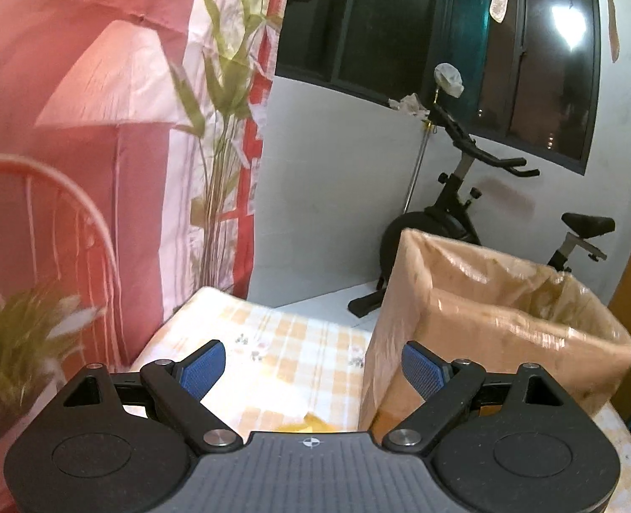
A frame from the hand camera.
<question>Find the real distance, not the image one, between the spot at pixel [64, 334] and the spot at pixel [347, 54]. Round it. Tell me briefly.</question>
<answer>It's about 1.53 m.</answer>
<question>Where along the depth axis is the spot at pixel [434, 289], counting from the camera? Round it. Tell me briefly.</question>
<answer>Roughly 0.23 m from the viewpoint.</answer>
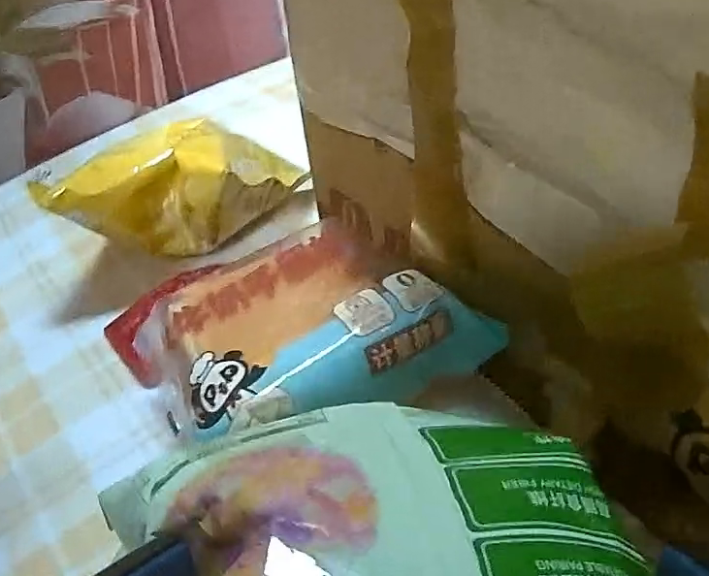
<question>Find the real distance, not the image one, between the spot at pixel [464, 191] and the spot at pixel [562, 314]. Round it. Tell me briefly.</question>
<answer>It's about 0.05 m.</answer>
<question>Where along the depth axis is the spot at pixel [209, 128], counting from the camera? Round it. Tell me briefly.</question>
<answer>Roughly 0.36 m from the viewpoint.</answer>
